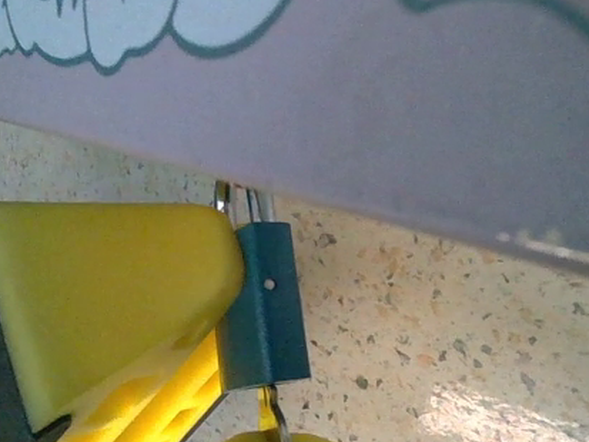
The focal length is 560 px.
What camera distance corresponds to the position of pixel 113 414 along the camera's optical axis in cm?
8.4

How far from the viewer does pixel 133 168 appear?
205mm

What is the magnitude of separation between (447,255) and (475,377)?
26 mm

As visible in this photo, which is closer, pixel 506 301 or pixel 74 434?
pixel 74 434

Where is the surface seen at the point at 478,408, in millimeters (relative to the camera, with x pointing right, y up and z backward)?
(39, -39, -116)

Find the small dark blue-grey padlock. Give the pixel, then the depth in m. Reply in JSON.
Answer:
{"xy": [268, 302], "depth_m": 0.087}

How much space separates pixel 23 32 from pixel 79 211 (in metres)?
0.026

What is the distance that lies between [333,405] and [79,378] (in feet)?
0.285

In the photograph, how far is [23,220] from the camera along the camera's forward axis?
82 mm

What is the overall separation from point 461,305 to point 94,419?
75mm

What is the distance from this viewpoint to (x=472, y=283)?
4.53 inches

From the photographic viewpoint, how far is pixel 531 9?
33mm

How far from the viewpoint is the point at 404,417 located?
0.130 metres

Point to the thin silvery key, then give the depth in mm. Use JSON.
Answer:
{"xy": [275, 434], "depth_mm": 85}

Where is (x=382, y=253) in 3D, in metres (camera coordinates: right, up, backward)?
(0.020, -0.008, -0.130)

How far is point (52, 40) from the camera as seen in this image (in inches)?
2.75

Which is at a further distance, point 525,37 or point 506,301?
point 506,301

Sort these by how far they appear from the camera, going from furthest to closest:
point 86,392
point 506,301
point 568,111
point 506,301, point 86,392, point 568,111

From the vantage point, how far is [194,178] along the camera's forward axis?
7.04 inches

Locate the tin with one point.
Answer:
[412, 81]
